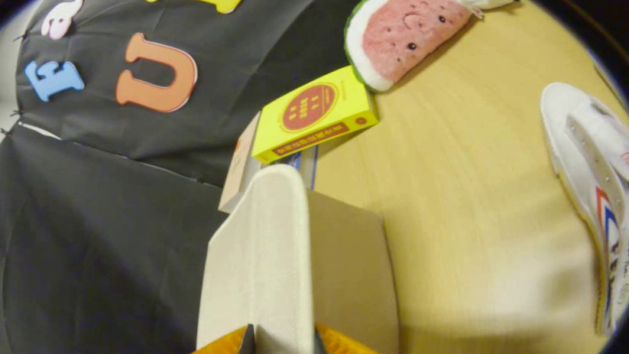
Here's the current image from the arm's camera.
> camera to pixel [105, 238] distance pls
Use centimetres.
66.1 cm.
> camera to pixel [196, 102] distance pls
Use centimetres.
71.9 cm.
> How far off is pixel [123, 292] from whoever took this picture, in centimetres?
61.1 cm.
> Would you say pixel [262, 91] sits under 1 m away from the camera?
Yes.
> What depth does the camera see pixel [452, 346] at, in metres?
0.138 m.
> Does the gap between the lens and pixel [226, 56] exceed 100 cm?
No.
